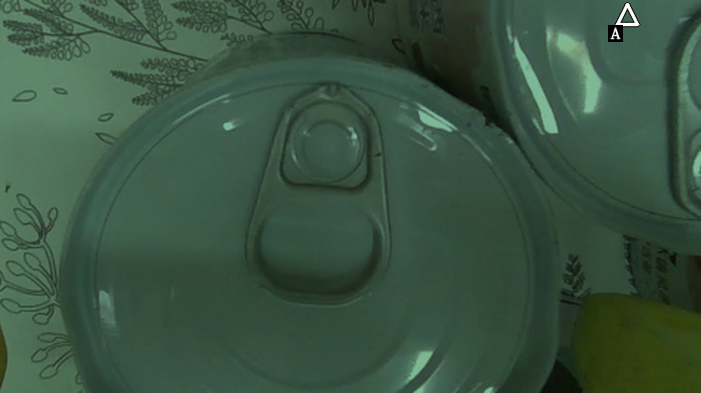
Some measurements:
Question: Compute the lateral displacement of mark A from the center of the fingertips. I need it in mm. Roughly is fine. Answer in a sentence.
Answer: The TCP must translate sideways to align with mark A, by 46 mm to the right.

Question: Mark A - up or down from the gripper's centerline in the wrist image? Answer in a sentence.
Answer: In the wrist camera image, pointing straight at mark A requires the gripper to move up.

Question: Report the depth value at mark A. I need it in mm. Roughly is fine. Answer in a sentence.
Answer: By my estimate, mark A is 78 mm from the camera.

